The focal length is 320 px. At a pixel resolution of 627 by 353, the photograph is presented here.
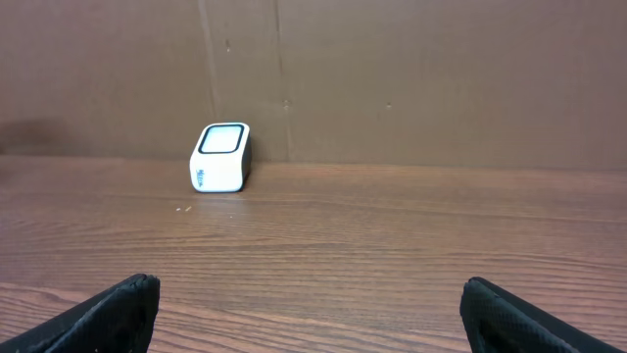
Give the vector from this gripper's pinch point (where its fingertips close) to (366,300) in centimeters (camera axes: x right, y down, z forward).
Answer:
(5.8, 9.3, 22.9)

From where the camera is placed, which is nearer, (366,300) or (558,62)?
(366,300)

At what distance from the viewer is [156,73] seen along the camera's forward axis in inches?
24.91

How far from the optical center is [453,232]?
0.419 meters

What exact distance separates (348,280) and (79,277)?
0.316 m

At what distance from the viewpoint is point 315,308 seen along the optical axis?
1.041 ft

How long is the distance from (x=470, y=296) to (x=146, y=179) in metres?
0.634

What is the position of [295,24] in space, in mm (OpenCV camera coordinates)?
(-26, -260, 545)

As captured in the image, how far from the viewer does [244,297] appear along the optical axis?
1.099 feet

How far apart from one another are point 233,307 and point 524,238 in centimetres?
36.3

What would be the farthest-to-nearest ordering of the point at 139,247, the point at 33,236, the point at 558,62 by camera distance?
1. the point at 558,62
2. the point at 33,236
3. the point at 139,247

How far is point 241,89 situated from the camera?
0.613 m

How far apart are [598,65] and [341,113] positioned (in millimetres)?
407

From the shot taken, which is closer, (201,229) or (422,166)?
(201,229)

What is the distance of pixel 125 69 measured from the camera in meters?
0.641

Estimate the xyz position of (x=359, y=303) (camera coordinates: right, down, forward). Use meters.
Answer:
(0.049, 0.130, 0.321)

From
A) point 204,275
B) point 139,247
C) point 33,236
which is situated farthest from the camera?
point 33,236

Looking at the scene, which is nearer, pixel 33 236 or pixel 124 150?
pixel 33 236

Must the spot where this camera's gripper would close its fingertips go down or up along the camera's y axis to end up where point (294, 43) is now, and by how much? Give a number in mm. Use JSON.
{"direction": "up", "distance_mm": 267}

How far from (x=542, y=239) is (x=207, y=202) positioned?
1.576ft

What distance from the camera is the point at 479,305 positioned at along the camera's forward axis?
8.5 cm

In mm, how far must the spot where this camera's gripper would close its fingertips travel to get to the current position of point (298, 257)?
301

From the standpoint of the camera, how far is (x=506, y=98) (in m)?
0.532

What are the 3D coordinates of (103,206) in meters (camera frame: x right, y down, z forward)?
(-0.345, 0.052, 0.525)

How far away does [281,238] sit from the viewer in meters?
0.424

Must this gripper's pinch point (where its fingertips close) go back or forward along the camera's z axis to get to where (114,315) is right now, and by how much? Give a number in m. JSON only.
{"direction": "back", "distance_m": 0.019}

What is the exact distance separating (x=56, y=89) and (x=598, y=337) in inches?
38.36
